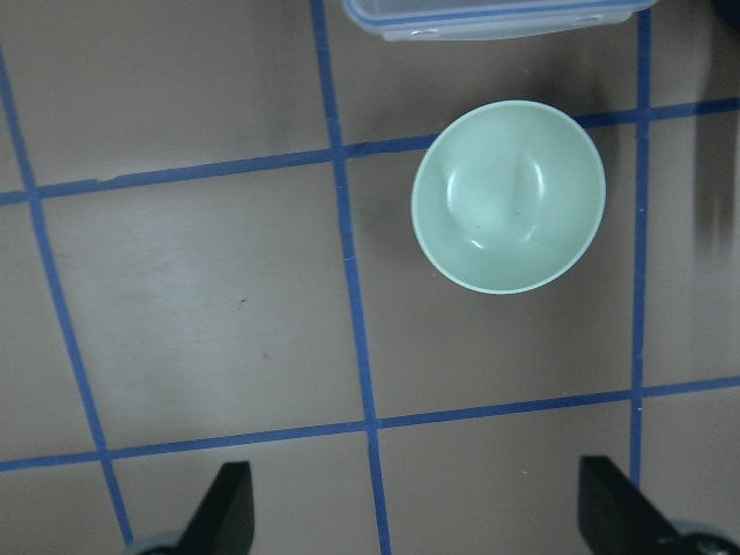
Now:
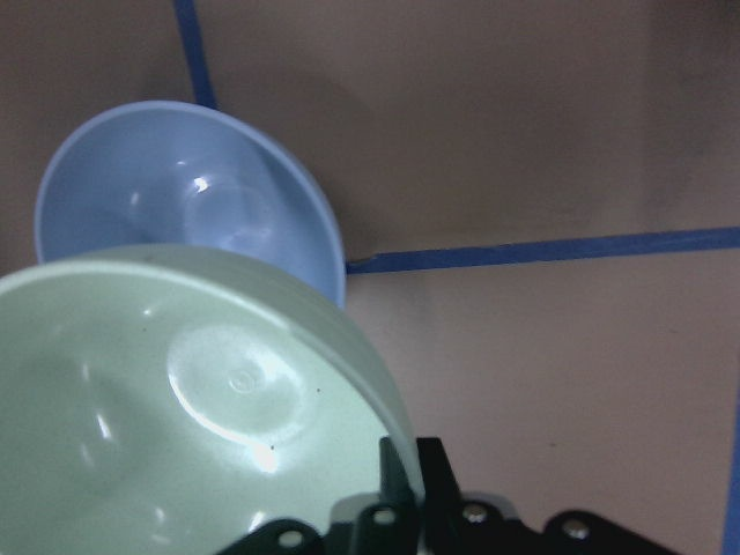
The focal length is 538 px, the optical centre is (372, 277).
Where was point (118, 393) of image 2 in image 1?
out of view
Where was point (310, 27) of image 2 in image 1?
[51, 38]
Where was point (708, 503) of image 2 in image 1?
[331, 327]
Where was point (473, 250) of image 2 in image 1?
[163, 169]
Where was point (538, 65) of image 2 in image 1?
[182, 60]
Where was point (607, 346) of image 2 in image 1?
[251, 226]
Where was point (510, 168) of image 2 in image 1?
[176, 118]
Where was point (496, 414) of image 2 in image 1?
[195, 279]
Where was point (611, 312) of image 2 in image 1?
[248, 204]
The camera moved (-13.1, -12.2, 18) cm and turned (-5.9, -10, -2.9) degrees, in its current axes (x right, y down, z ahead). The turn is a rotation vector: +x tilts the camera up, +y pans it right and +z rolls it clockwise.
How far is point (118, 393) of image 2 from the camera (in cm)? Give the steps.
In image 1: out of view, so can't triangulate
Depth: about 19.5 cm
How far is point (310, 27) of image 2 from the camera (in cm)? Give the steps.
In image 1: (51, 38)
Lens distortion: small
Corrected for the turn = (51, 38) rotated by (5.9, 10, 2.9) degrees = (168, -22)
Parallax in x = 168 - 310 = -142 px
Pixels from centre = 168 - 372 = -204 px
Depth = (focal length * move right - pixels from centre * move ahead) / parallax = (538 * (-13.1) - (-204) * 18) / (-142) = (-7047.8 - (-3672)) / (-142) = -3375.8 / (-142) = 23.8 cm
